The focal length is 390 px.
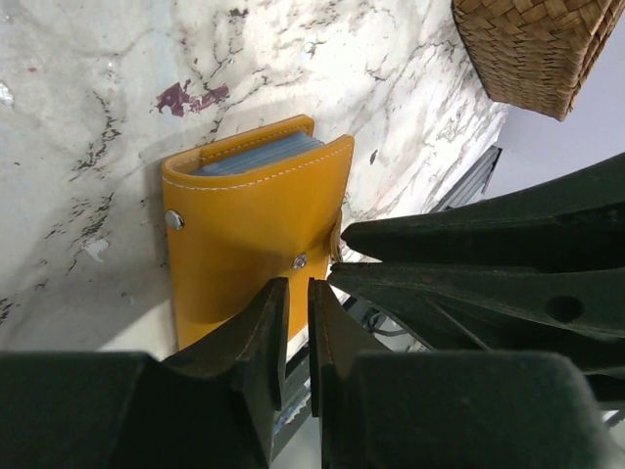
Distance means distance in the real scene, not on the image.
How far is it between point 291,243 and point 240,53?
0.067 m

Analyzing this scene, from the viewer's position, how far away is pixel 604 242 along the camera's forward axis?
0.121 metres

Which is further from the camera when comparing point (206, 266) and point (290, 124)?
point (290, 124)

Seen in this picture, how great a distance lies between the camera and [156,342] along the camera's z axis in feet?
0.481

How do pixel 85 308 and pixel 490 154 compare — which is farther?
pixel 490 154

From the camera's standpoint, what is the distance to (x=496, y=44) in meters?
0.254

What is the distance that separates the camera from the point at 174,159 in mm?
113

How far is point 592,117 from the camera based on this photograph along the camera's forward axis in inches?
21.90

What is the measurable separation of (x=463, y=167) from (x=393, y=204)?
236mm

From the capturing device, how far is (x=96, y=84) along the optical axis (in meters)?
0.088

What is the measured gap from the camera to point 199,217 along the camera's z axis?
0.113 metres

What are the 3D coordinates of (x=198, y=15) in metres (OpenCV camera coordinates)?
(-0.030, -0.058, 0.101)

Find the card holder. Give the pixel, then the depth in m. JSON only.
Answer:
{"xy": [249, 225], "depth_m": 0.122}

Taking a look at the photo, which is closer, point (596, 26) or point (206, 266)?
point (206, 266)

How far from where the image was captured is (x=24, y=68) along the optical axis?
76 millimetres

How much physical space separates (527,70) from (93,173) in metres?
0.297

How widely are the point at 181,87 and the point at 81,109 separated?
0.028m

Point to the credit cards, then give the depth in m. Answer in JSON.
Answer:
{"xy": [259, 158], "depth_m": 0.131}

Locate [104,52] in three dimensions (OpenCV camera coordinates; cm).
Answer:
(-4.7, -4.1, 8.6)
